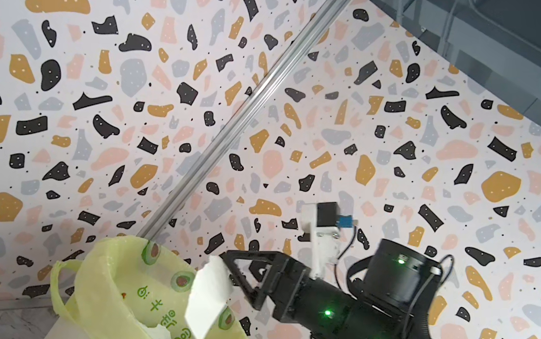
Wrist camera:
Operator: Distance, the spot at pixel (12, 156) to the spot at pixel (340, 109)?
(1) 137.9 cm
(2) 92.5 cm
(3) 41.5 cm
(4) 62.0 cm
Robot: 4
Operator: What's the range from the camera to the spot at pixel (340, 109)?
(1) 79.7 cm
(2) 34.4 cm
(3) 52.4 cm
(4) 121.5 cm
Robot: 1
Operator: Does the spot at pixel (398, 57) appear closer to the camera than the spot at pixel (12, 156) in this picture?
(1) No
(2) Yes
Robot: 1
